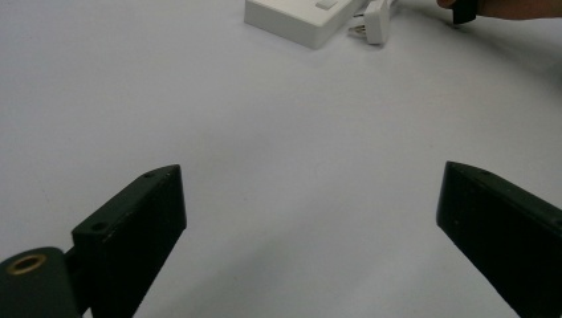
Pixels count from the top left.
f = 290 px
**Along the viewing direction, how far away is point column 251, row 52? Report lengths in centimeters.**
27.1 cm from the camera.

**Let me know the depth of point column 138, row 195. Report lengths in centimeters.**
Depth: 7.5 cm.

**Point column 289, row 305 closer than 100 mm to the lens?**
Nope.

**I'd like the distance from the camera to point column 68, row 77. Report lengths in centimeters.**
Approximately 22.0 cm.

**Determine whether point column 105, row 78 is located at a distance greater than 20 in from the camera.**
Nope.

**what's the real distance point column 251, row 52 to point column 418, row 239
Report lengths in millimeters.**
approx 211 mm

